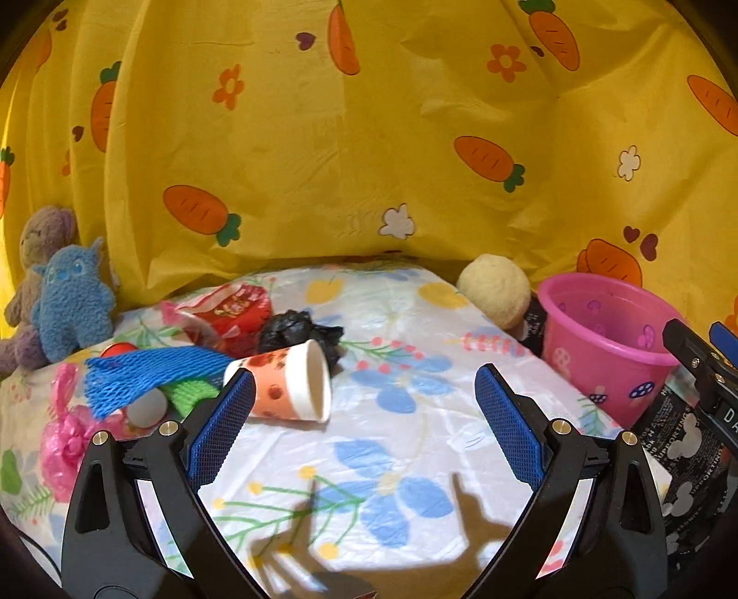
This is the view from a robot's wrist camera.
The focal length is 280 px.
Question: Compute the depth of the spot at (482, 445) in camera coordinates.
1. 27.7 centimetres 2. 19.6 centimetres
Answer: 2

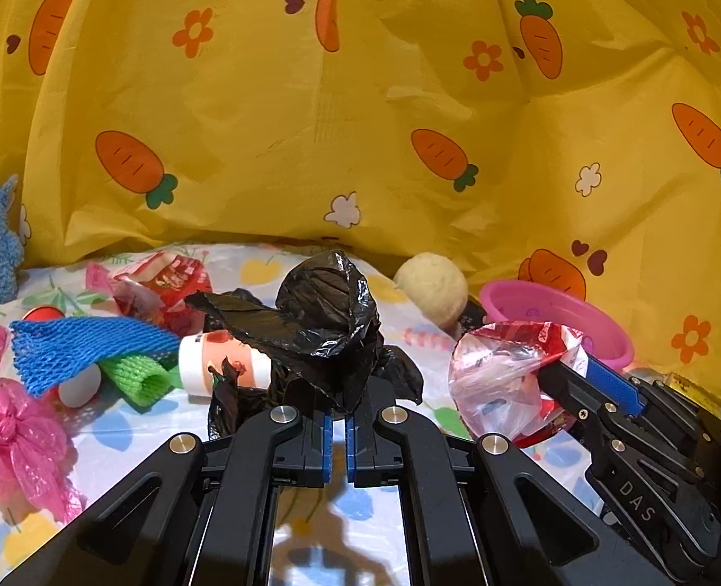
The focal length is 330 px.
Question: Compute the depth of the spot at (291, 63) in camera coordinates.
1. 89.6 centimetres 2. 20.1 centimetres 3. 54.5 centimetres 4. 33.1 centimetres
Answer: 4

